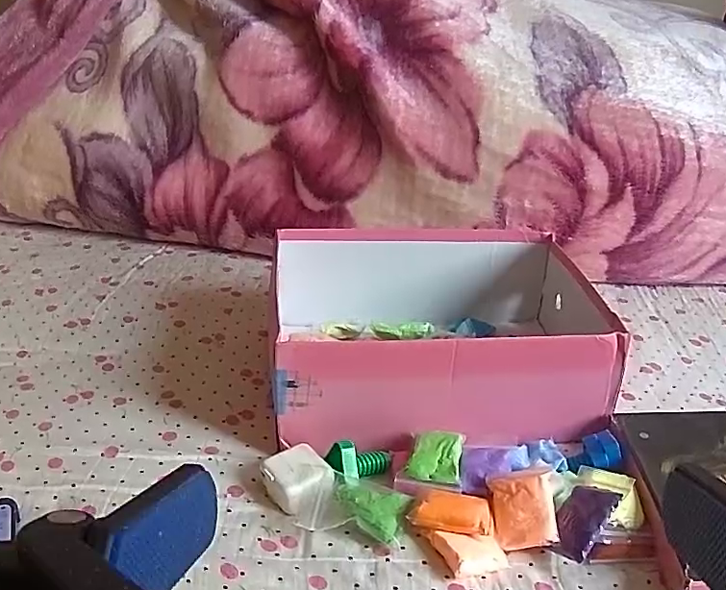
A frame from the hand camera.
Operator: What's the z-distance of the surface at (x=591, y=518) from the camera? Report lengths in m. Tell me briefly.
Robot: From the lens, the surface at (x=591, y=518) is about 0.457 meters away.
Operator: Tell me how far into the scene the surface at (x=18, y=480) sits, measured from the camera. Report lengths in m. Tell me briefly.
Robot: In this image, the depth of the surface at (x=18, y=480) is roughly 0.500 meters.
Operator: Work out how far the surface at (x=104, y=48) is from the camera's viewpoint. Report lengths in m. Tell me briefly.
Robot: The surface at (x=104, y=48) is at a depth of 0.873 meters.
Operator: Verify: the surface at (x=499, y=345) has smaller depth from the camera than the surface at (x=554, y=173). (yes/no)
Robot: Yes.
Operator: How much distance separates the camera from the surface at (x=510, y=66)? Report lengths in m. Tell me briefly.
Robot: Along the camera's viewing axis, the surface at (x=510, y=66) is 0.815 meters out.
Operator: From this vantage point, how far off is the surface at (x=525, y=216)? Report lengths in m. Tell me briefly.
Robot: Measured from the camera, the surface at (x=525, y=216) is 0.805 meters away.
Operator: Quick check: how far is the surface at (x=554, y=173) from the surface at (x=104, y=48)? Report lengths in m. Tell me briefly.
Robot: The straight-line distance between the surface at (x=554, y=173) and the surface at (x=104, y=48) is 0.599 meters.
